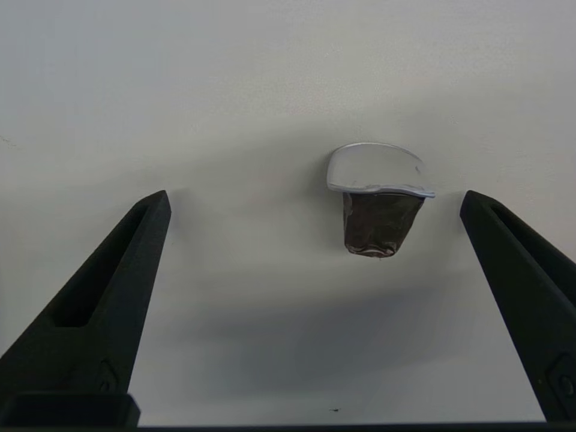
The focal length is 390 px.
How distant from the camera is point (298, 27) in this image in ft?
0.399

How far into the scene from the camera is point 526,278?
0.282 feet

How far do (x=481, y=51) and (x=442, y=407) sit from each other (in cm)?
12.5

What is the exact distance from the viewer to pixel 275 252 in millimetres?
135

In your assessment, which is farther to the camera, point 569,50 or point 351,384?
point 351,384

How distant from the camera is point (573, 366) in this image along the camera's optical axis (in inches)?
2.79

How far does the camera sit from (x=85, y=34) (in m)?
0.125

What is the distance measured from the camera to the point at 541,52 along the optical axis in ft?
0.392

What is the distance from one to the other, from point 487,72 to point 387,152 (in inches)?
1.64

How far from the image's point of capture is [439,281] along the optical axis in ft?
0.438

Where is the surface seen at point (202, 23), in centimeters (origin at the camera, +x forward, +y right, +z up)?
(12.3, -2.7, 6.1)

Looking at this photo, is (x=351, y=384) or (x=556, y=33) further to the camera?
(x=351, y=384)

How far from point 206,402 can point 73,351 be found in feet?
0.306

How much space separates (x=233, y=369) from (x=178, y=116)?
0.304 feet

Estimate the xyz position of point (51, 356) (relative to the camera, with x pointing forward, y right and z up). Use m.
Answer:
(0.066, -0.040, -0.024)

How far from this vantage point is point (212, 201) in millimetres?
133

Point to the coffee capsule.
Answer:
[378, 222]
